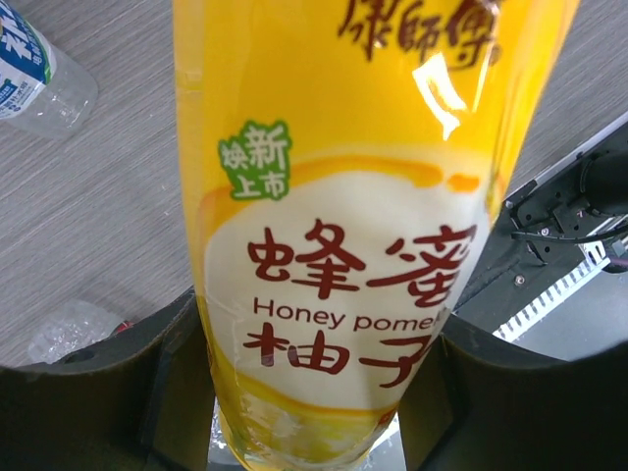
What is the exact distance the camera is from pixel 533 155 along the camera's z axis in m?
0.395

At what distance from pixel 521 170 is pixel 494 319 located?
0.157 meters

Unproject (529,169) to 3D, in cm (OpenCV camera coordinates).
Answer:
(22.2, -7.1, 39.6)

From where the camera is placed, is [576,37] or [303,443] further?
[576,37]

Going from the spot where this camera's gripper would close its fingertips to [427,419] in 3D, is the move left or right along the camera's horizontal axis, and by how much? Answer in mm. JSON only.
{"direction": "right", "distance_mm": 30}

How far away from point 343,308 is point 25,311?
1.194 ft

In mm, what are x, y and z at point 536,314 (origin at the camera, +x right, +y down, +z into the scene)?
(235, 82, 406)

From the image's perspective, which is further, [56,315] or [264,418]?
[56,315]

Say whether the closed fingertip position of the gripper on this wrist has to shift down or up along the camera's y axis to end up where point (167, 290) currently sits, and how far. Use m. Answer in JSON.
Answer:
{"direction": "down", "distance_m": 0.029}

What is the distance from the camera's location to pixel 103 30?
1.054 feet

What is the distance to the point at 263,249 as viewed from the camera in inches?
2.51

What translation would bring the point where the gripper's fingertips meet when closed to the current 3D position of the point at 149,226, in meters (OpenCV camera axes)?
(-0.142, -0.028, 0.189)

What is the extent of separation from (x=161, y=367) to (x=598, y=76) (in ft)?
1.646

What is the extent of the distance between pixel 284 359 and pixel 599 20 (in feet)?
1.662

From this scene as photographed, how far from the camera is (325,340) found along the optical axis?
0.074 m

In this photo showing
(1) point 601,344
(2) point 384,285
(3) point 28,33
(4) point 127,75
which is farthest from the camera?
(1) point 601,344

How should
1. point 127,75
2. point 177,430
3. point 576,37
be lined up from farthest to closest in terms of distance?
point 576,37, point 127,75, point 177,430

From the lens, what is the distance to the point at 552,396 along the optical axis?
48mm

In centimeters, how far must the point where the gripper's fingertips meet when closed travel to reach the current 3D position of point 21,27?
22.0

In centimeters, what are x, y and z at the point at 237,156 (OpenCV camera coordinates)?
(-1.1, -1.2, 5.6)

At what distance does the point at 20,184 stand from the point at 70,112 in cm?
8.3

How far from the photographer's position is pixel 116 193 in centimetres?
33.2

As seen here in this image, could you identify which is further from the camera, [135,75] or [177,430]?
[135,75]

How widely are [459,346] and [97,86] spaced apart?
0.352 metres

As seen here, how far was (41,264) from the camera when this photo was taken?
32.5 cm

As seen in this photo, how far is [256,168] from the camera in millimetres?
56

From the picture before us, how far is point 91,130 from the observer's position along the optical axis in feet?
1.066
